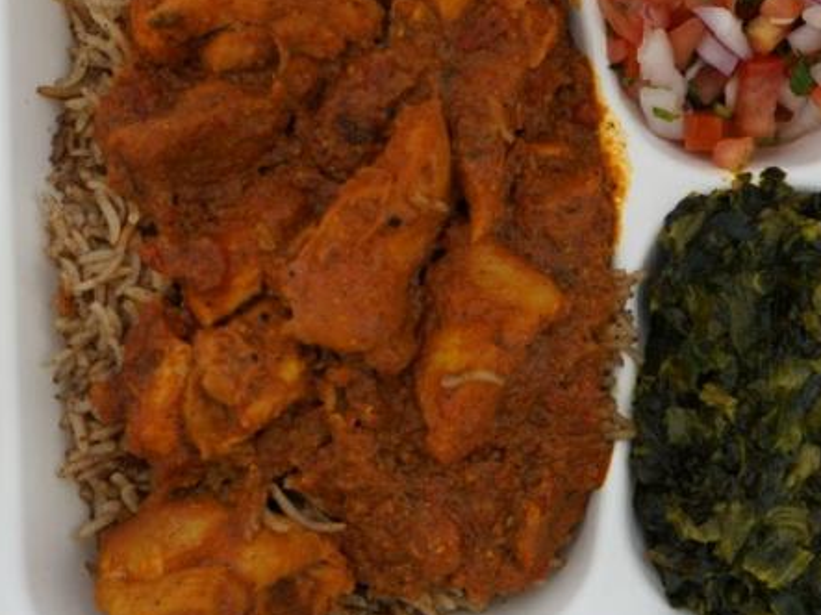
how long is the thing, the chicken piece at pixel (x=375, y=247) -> 53 mm
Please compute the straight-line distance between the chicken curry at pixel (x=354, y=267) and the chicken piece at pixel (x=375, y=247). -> 6 mm
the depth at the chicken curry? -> 357 mm
